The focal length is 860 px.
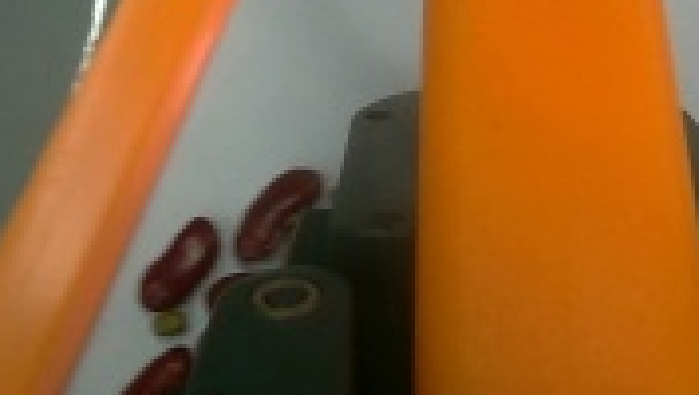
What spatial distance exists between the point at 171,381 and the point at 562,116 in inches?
3.10

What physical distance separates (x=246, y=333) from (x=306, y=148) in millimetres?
75

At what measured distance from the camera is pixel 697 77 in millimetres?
140

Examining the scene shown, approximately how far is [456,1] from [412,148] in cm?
1.9

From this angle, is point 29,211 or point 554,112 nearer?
point 554,112

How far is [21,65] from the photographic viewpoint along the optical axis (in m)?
0.154

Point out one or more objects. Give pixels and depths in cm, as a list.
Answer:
- orange brush handle [558,132]: 7.5 cm

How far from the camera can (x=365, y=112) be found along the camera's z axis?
0.358 ft

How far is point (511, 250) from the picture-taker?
0.072 metres

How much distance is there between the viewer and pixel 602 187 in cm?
7.3

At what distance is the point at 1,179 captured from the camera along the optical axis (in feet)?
0.482

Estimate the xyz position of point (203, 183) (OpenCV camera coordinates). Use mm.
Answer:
(-23, -3, 143)

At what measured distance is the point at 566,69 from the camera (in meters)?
0.077

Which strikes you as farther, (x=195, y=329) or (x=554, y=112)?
(x=195, y=329)

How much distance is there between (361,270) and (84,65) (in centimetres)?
9.0

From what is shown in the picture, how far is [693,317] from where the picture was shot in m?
0.069

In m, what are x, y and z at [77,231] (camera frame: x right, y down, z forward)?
(-0.041, 0.005, 0.138)
